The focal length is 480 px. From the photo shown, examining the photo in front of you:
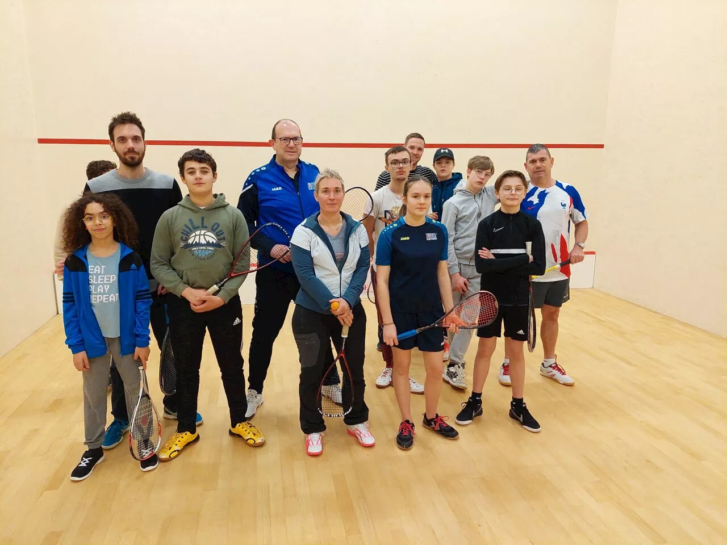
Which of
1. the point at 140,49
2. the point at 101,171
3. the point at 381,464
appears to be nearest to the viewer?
the point at 381,464

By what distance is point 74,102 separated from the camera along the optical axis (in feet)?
13.8

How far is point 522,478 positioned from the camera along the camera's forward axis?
6.53 feet

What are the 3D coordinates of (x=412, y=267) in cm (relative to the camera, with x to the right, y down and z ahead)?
(21, -2, 207)

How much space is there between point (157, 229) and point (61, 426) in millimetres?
1227

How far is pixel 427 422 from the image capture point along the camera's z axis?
2350 millimetres

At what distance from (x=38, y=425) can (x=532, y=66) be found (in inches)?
196

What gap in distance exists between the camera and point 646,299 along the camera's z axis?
14.9ft

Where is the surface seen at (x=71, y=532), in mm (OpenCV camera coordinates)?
(-1019, 910, 1677)

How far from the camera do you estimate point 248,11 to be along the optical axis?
4281 mm

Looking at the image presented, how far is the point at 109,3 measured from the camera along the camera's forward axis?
13.4 ft

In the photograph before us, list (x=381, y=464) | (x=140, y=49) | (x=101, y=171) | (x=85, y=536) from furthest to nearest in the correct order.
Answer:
1. (x=140, y=49)
2. (x=101, y=171)
3. (x=381, y=464)
4. (x=85, y=536)

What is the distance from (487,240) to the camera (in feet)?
7.43

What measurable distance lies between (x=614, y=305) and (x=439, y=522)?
11.9 feet

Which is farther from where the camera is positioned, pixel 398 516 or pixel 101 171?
pixel 101 171

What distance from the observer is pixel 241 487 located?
76.2 inches

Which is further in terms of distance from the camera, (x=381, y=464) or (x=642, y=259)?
(x=642, y=259)

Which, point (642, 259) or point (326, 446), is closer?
point (326, 446)

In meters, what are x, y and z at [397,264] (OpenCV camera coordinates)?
(0.15, -0.04, 2.09)

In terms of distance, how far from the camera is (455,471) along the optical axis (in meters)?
2.04

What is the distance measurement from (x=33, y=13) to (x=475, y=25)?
154 inches

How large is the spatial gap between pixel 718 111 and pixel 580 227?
6.35 feet

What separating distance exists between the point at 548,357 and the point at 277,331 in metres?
1.71
